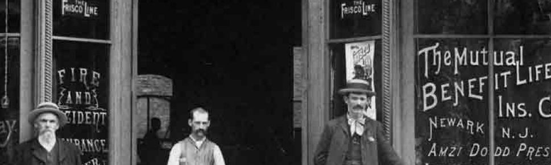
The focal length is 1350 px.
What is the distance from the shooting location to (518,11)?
12.7 meters

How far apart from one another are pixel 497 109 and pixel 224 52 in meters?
6.39

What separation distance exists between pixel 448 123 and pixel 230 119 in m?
6.27

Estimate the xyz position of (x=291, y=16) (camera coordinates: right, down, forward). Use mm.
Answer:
(212, -857, 17475)

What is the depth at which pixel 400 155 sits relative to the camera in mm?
12280

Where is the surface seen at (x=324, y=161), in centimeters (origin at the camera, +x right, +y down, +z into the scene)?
(42, 69, 1174)

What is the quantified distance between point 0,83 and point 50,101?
48cm

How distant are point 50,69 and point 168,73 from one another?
258 inches

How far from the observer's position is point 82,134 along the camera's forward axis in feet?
40.1

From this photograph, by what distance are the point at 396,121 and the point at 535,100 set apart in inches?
54.4

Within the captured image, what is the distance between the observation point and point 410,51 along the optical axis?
12.4 metres

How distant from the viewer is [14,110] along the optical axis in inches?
466

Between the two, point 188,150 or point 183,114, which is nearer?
point 188,150

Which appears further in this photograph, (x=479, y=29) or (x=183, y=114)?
(x=183, y=114)

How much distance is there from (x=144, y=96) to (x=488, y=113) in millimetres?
7357

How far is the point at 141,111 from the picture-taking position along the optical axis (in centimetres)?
1889

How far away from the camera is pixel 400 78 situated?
1239 cm

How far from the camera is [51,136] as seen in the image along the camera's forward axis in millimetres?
11202

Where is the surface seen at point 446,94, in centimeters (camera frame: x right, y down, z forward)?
(156, 11, 1247)

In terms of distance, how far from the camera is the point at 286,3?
1747 centimetres

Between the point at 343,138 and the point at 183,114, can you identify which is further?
the point at 183,114
